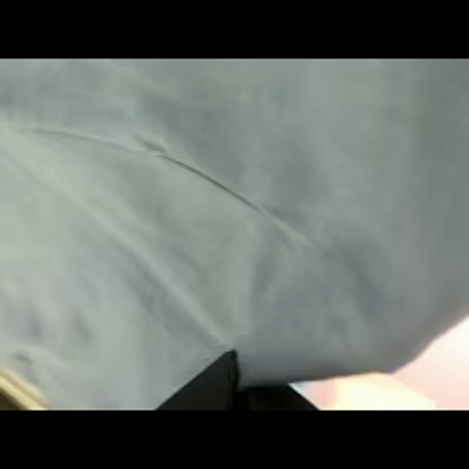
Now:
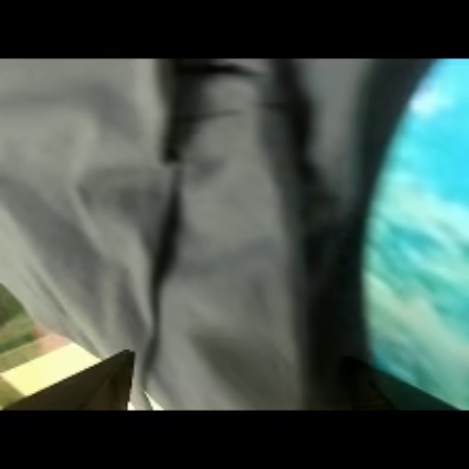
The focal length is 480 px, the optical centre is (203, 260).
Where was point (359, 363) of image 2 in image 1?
on the gripper
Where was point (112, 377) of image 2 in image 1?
on the gripper
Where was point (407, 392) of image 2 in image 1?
on the gripper
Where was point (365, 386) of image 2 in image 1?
on the gripper
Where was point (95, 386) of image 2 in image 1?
on the gripper
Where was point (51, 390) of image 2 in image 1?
on the gripper
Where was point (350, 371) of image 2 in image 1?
on the gripper
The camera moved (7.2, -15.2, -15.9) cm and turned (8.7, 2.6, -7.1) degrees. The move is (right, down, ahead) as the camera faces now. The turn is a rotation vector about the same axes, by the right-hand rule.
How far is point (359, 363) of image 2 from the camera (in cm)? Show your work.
Match in image 1: it moves with the camera, so can't triangulate
Depth by eye ≈ 15.1 cm
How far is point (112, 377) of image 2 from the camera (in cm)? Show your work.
Match in image 1: it moves with the camera, so can't triangulate
Depth by eye ≈ 14.0 cm
